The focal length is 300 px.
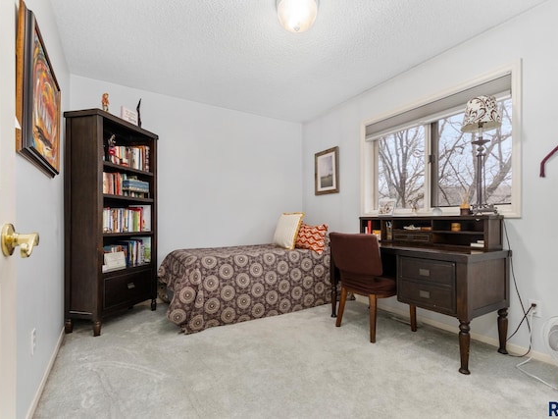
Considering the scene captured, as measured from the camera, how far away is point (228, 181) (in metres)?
3.97

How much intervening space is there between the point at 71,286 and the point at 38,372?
0.97 meters

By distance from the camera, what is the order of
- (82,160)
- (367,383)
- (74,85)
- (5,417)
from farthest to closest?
(74,85)
(82,160)
(367,383)
(5,417)

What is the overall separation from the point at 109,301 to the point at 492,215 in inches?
122

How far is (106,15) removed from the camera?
7.20 ft

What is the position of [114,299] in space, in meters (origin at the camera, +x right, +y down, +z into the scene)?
(-1.44, 0.79, 2.64)

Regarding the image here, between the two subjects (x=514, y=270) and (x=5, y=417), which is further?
(x=514, y=270)

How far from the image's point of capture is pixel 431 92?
271 centimetres

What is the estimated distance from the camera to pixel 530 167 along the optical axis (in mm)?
2050

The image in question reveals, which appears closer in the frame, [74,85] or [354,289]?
[354,289]

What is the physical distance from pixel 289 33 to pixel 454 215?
1.91 meters

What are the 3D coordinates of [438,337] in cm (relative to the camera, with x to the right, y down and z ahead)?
(129, 103, 239)

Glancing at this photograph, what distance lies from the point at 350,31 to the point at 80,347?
10.2ft

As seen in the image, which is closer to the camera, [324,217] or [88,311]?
[88,311]

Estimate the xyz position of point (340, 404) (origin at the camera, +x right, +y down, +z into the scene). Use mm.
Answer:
(319, 1005, 1533)

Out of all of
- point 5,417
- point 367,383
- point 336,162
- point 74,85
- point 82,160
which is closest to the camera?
point 5,417

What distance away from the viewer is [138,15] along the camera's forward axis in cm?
218

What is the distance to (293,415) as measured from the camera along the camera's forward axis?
146 centimetres

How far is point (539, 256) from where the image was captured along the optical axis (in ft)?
6.53

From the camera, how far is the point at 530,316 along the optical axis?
6.66ft

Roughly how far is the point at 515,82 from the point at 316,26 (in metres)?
1.49

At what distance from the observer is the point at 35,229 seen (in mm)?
1668

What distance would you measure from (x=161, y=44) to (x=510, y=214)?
3048 mm
